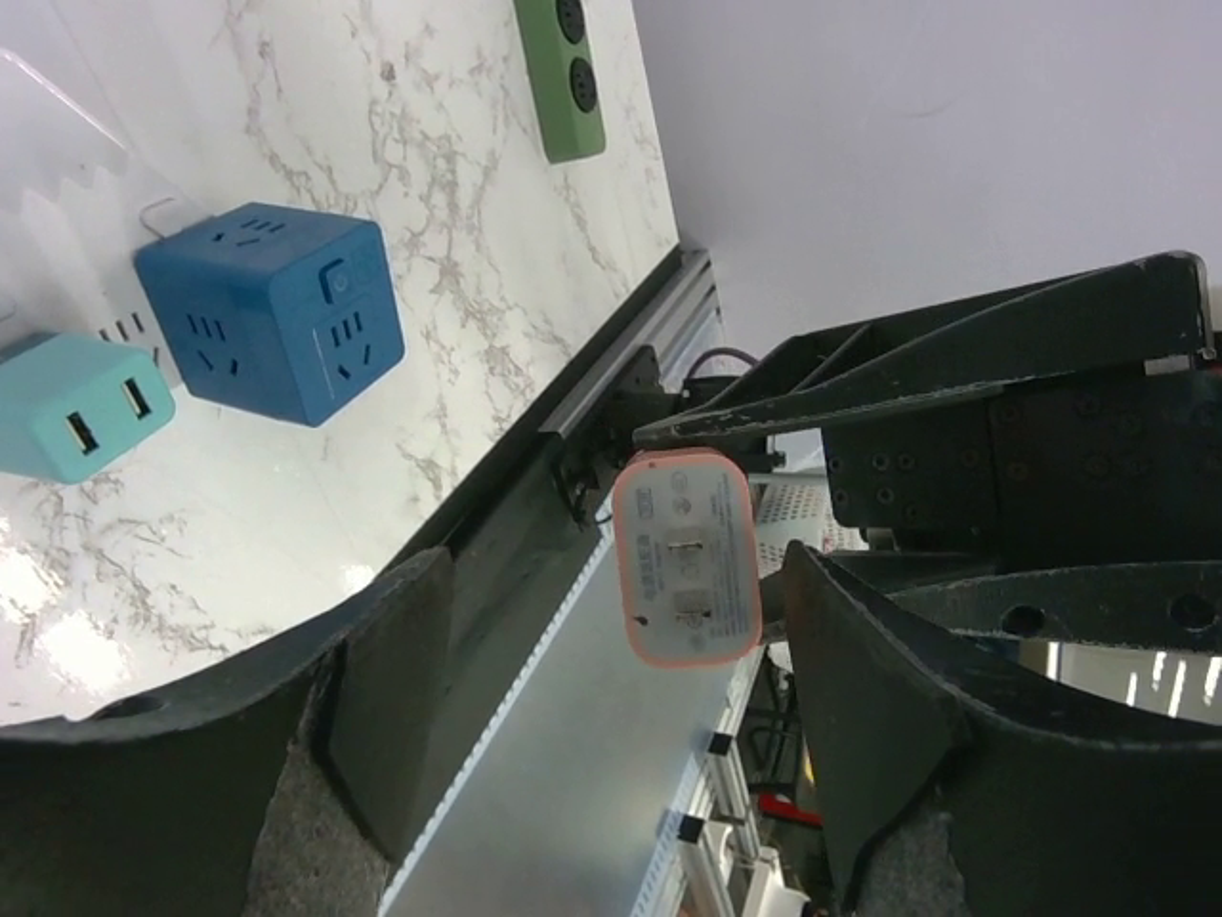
If the blue cube socket near <273, 297> is to end up where the teal adapter near <83, 400> is now, must it go left or right in the camera view?

left

With columns numbered from the left edge, is the column shift that would bring the teal adapter near <83, 400> to the centre positive or negative?

positive

